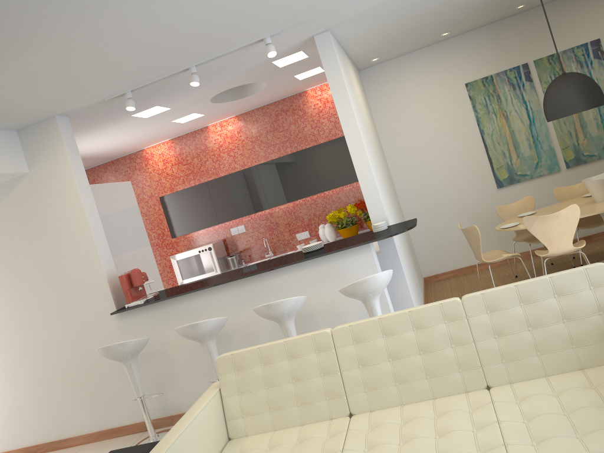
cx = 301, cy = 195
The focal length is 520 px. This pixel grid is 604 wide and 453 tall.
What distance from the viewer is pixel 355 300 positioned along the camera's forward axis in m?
4.53

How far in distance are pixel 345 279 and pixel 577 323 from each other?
81.9 inches

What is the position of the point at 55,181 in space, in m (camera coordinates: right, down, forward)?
(-2.41, -0.13, 5.11)

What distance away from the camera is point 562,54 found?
6830mm

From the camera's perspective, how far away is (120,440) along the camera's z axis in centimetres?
505

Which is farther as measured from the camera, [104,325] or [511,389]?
[104,325]

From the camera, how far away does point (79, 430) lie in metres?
5.26

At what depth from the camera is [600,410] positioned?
2.32m

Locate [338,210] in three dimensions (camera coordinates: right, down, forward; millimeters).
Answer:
(541, 223, 7662)

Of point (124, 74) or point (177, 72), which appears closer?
point (124, 74)

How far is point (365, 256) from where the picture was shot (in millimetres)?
4484

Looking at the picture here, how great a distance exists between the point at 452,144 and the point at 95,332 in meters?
5.06

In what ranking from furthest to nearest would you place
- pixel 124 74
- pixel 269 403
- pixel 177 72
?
pixel 177 72 → pixel 124 74 → pixel 269 403

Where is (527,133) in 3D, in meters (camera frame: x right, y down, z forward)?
(3.01, -0.84, 7.00)

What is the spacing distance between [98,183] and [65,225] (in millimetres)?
3579

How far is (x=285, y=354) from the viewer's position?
320 cm

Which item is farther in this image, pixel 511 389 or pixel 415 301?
pixel 415 301

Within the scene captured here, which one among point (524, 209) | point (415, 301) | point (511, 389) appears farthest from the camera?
point (524, 209)

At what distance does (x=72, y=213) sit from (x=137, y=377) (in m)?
1.70

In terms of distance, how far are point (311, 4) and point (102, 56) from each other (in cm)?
168

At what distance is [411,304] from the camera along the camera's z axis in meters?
5.05

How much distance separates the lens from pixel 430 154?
732 centimetres

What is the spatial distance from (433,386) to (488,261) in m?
2.98
